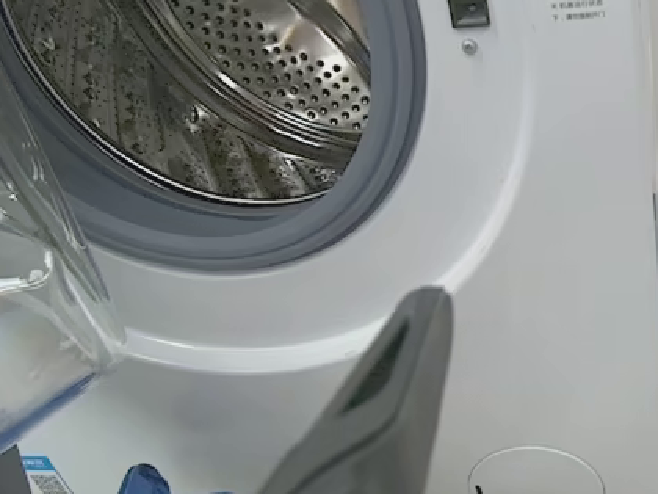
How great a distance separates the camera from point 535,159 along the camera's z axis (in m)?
0.46

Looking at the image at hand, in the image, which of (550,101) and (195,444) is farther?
(195,444)

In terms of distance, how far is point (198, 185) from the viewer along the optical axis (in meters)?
0.72

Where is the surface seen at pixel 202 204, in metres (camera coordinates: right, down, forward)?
(-0.091, -0.033, 0.659)

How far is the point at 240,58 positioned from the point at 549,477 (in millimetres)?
592

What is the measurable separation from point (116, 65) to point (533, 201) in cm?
55.5

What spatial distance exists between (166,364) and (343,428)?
1.930 feet

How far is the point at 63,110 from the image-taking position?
68.2 centimetres

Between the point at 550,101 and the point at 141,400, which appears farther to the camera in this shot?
the point at 141,400

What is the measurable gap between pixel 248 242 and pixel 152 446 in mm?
230

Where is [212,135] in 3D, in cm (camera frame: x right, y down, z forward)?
(-11.6, -11.8, 90.4)

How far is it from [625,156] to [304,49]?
544 mm

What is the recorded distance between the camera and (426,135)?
1.649ft

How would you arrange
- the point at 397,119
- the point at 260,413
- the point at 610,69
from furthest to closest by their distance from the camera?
the point at 260,413 > the point at 397,119 > the point at 610,69

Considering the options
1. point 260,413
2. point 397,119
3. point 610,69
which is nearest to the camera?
point 610,69

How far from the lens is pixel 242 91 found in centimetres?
97.9

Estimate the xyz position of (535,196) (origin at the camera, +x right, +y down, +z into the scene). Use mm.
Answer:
(125, -33, 476)

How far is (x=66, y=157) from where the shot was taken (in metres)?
0.65

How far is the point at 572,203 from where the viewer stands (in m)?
0.47

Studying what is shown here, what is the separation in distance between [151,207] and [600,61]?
367 mm

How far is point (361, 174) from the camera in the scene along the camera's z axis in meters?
0.53

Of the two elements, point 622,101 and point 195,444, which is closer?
point 622,101

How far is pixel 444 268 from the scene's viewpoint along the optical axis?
549 mm
